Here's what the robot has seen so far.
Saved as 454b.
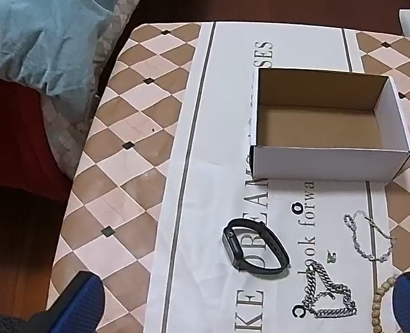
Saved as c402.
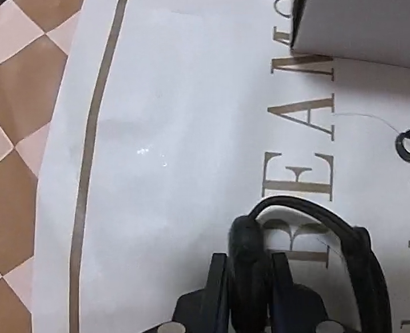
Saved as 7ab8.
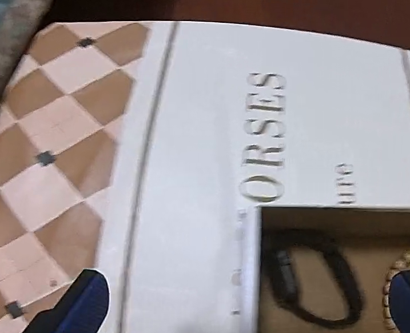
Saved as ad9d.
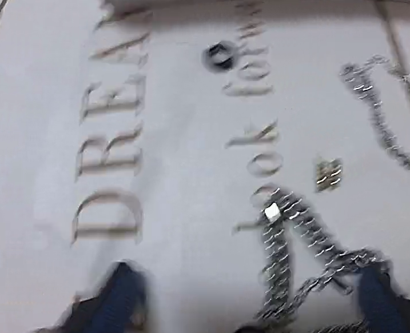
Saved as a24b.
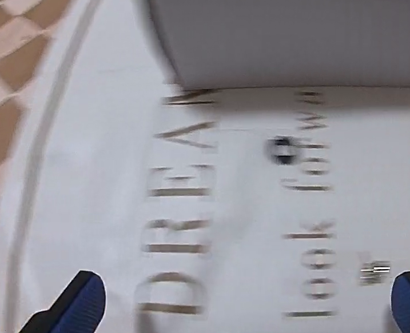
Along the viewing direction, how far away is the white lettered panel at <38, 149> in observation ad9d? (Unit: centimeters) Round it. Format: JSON {"value_cm": 15}
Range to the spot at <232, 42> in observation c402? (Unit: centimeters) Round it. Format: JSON {"value_cm": 15}
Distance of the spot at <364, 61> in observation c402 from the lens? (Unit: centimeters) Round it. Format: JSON {"value_cm": 14}
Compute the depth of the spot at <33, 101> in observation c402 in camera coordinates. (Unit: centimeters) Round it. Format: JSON {"value_cm": 15}
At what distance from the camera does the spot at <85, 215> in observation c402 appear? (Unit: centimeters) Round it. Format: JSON {"value_cm": 14}
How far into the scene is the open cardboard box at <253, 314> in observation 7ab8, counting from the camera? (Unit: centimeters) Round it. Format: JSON {"value_cm": 15}
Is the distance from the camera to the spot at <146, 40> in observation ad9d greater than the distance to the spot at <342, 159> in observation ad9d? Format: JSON {"value": true}
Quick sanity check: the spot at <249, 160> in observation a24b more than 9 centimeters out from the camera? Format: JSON {"value": true}
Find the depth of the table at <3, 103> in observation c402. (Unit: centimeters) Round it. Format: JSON {"value_cm": 15}
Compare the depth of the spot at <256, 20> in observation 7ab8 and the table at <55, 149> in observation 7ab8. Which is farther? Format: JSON {"value": "spot at <256, 20> in observation 7ab8"}
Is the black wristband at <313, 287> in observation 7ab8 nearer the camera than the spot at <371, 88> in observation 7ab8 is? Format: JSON {"value": true}
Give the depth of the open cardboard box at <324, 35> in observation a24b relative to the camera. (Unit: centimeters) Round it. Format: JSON {"value_cm": 14}
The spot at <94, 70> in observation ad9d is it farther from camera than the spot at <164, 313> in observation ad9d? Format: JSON {"value": true}
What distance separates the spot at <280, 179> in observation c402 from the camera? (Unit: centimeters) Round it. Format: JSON {"value_cm": 13}
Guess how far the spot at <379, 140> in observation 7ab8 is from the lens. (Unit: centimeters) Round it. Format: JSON {"value_cm": 26}
